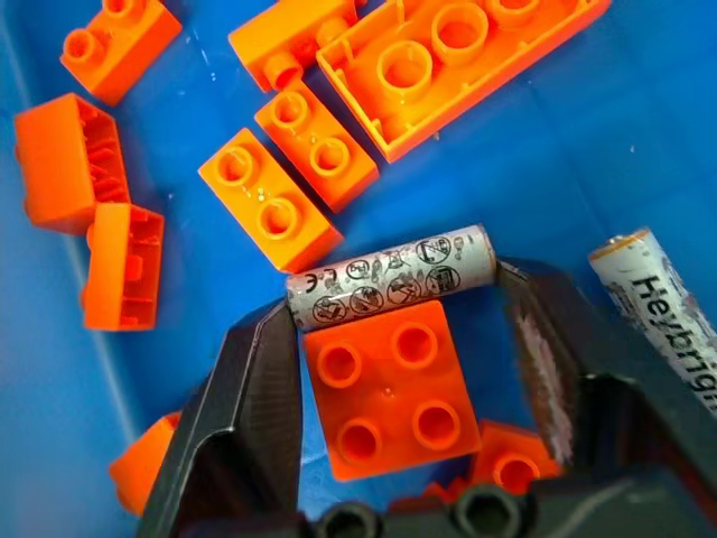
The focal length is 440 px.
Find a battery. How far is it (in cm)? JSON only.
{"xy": [390, 277], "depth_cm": 10.0}
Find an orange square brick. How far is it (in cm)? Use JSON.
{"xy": [388, 386], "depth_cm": 9.2}
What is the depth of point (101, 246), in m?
0.111
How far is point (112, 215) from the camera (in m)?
0.111
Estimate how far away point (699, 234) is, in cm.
10.2
